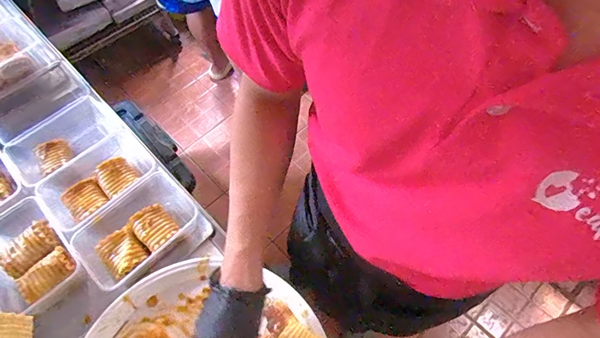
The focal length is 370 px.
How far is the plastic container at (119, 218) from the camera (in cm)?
58.8
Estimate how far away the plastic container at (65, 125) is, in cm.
68.0
